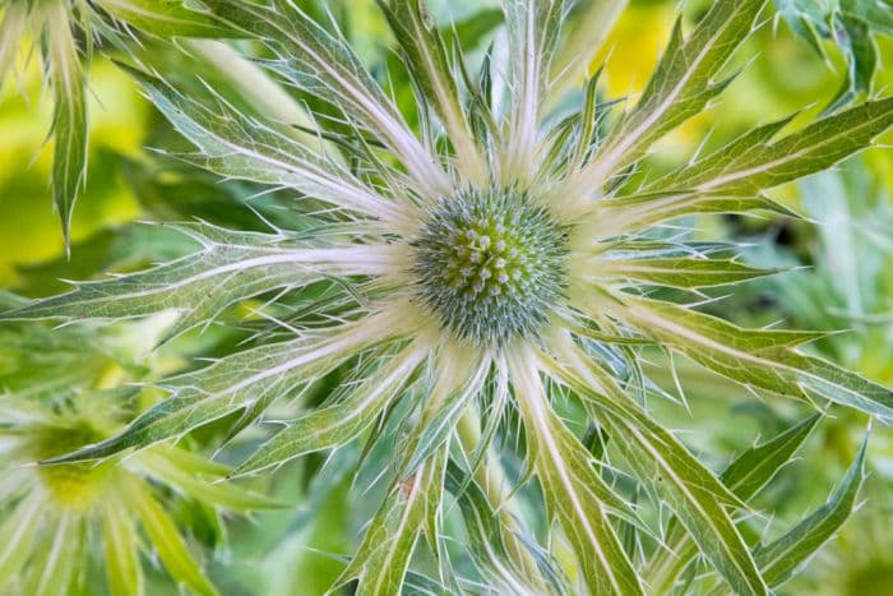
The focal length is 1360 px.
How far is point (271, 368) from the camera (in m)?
0.176
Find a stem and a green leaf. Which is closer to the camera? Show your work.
Stem: at (262, 91), depth ≈ 20.6 cm
Green leaf: at (236, 386), depth ≈ 17.2 cm
Compare the depths: 17.2 < 20.6
Closer: green leaf
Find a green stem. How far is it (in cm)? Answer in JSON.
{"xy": [498, 497], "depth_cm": 19.2}
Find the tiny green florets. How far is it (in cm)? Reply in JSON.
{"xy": [490, 264], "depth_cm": 19.4}
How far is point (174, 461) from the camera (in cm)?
19.6
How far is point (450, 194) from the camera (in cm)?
19.3
